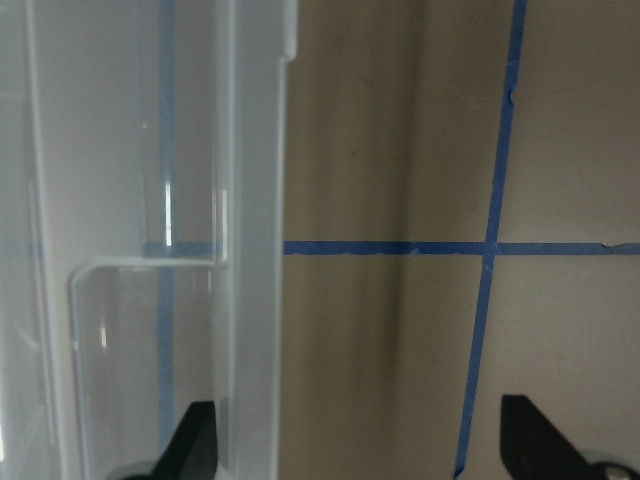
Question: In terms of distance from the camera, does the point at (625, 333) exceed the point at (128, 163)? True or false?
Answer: true

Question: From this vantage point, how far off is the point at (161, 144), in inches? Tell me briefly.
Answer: About 11.4 inches from the camera.

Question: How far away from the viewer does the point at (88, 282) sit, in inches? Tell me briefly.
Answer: Roughly 11.6 inches from the viewpoint.

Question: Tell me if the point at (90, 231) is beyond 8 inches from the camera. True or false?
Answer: true

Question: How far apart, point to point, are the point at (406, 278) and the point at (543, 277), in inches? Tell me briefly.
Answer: About 4.7 inches, straight-line.

